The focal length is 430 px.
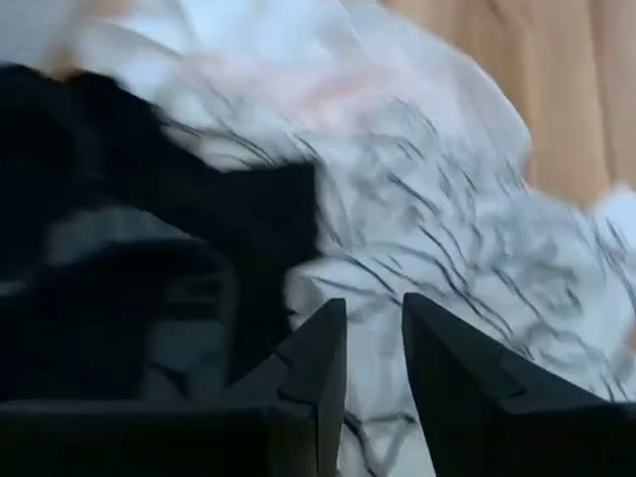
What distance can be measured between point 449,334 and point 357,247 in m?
0.119

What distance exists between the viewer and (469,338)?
0.252 ft

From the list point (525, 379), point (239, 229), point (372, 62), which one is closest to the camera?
point (525, 379)

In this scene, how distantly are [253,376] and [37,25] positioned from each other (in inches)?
11.82

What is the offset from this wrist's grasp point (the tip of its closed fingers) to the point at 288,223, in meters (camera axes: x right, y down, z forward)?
(-0.028, -0.027, 0.087)

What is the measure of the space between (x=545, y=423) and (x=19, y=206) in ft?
0.688

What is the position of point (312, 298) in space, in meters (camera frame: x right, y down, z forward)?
(-0.002, 0.025, 0.182)

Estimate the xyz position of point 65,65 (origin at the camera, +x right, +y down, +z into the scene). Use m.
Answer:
(-0.155, -0.106, 0.270)

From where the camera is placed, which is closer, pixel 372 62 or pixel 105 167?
pixel 105 167

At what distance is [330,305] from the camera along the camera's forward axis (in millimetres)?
97

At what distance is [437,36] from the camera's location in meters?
0.300

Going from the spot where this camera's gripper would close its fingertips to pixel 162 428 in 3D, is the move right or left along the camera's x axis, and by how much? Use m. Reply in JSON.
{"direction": "left", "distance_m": 0.028}

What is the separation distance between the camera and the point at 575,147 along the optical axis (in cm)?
26.3

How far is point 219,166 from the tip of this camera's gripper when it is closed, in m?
0.127

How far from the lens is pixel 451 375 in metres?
0.071

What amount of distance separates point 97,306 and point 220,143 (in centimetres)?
8.8

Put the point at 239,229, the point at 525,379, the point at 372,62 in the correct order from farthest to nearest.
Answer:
1. the point at 372,62
2. the point at 239,229
3. the point at 525,379

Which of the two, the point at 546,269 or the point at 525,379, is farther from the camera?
the point at 546,269

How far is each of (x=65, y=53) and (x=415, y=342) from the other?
0.291 metres

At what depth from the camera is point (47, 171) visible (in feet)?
0.640

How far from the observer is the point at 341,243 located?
19.6 centimetres

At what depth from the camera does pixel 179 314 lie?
0.174 m

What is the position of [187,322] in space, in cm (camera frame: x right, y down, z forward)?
(-5.2, 3.4, 17.3)

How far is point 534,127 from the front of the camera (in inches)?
10.57

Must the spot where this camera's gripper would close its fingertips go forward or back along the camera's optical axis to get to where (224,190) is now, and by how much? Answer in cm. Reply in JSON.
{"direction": "forward", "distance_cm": 9.1}

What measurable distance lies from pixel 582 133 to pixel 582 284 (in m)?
0.111

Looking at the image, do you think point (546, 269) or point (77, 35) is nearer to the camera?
point (546, 269)
